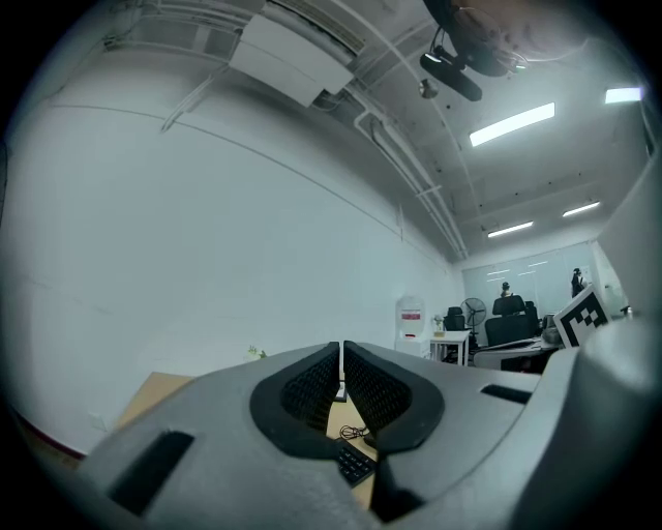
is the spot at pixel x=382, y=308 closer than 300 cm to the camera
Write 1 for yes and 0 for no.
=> 1
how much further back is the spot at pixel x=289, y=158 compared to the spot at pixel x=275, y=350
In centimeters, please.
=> about 32.1 cm
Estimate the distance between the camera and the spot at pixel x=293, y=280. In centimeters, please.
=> about 93.1 cm
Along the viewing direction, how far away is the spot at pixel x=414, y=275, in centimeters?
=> about 207.7 cm
